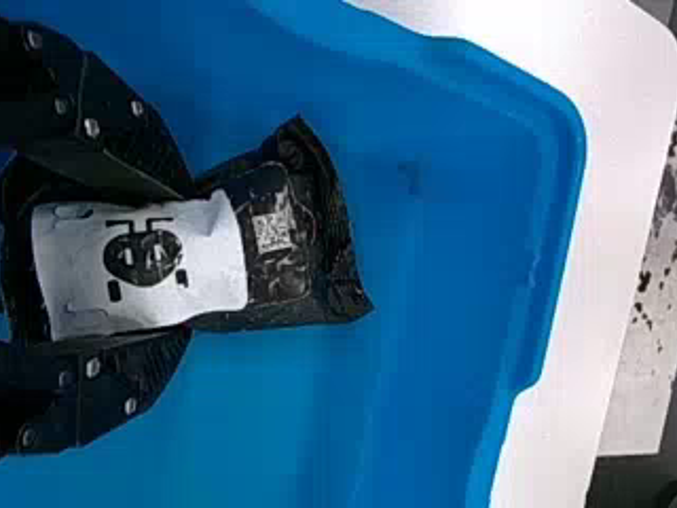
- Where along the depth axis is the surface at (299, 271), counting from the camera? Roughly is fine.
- approx. 0.18 m
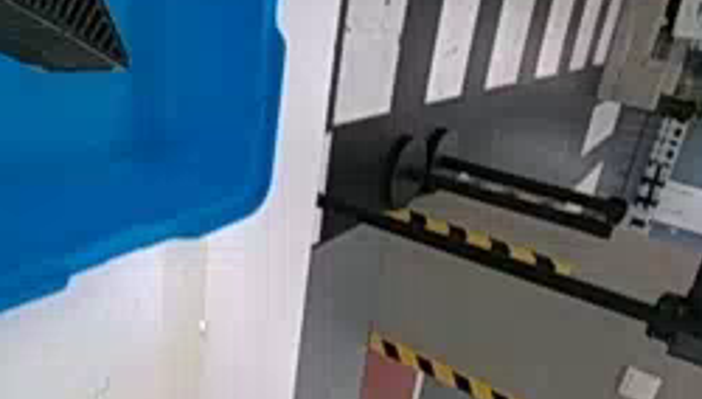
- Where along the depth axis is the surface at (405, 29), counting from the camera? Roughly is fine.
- approx. 2.33 m
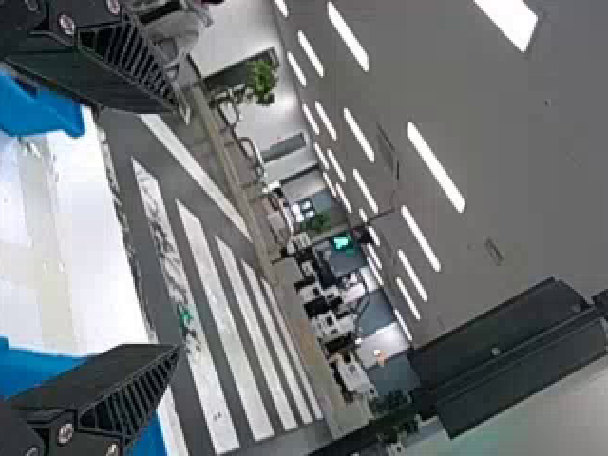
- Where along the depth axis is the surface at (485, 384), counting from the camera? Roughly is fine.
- approx. 1.48 m
